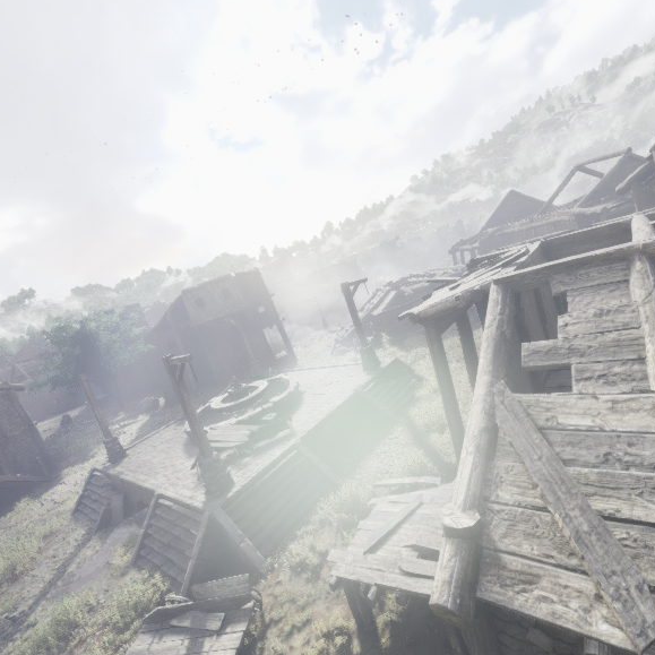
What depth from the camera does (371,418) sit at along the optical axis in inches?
656

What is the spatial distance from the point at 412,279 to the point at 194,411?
2685 centimetres

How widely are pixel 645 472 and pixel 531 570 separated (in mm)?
1894

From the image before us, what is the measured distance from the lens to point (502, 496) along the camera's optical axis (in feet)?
17.9

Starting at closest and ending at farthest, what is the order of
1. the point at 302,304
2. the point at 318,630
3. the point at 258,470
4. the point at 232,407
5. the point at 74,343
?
the point at 318,630
the point at 258,470
the point at 232,407
the point at 74,343
the point at 302,304

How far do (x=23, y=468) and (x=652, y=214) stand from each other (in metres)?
35.2

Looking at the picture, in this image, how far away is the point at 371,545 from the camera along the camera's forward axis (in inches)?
305

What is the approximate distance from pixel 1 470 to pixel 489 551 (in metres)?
28.0

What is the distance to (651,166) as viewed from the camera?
1874 cm

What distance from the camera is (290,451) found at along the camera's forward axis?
524 inches

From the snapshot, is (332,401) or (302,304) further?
(302,304)

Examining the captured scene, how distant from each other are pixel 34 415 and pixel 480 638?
6092cm

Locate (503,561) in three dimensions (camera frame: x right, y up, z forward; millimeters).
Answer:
(2309, -3077, 4902)

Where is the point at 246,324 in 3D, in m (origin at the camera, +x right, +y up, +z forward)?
(-7.76, 0.33, 33.96)

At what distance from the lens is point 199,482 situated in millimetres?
13141

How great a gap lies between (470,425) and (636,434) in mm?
2218

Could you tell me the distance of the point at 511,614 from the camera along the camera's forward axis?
526 centimetres

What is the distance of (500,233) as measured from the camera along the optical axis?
3553cm

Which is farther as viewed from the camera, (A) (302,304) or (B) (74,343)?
(A) (302,304)

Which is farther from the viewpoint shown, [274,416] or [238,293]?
[238,293]

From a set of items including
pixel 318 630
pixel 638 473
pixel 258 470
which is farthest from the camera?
pixel 258 470

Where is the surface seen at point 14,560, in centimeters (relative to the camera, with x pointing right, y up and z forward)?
(-1297, -962, 1475)

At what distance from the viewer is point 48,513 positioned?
18.9m
